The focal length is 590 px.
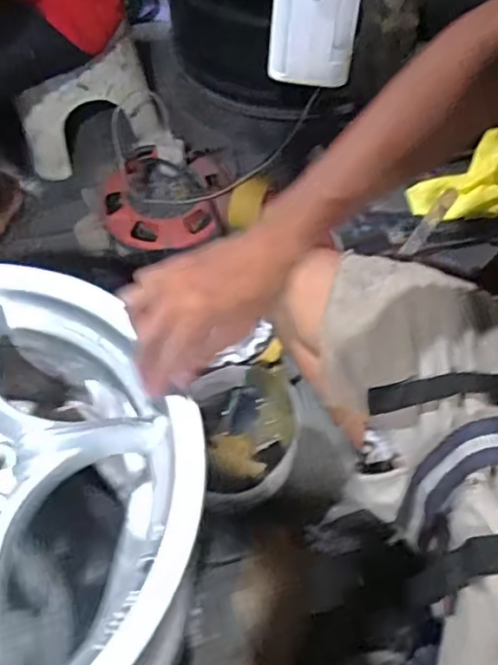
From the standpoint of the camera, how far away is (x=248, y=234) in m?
0.488

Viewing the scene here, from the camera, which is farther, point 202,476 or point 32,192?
point 32,192

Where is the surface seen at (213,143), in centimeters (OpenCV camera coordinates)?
(-6.5, -35.5, 107.7)

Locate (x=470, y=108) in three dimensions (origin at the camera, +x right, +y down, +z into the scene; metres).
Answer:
(0.174, -0.176, 0.443)

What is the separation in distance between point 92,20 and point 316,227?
573 millimetres

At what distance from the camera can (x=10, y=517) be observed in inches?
17.76

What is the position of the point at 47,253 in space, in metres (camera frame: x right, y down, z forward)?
(-0.325, -0.132, 0.958)

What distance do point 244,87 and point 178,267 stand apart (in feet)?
2.517

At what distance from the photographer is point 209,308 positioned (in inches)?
18.32

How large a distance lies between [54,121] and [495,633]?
36.82 inches

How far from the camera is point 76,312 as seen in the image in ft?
1.887

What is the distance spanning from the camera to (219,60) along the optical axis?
1.119m

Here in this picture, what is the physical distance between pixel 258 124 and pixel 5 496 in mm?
838

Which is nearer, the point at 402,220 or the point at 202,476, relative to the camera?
the point at 202,476

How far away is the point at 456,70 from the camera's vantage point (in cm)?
43.0

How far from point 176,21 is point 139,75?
18.8cm

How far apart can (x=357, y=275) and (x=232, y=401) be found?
258mm

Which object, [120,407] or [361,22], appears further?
[361,22]

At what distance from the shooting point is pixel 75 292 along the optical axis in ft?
1.876

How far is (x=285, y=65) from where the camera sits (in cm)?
68.4

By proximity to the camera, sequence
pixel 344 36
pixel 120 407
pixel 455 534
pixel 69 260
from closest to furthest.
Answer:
1. pixel 455 534
2. pixel 120 407
3. pixel 344 36
4. pixel 69 260

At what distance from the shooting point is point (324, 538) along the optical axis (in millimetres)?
730

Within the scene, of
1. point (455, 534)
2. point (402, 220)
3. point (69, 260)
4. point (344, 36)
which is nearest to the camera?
point (455, 534)
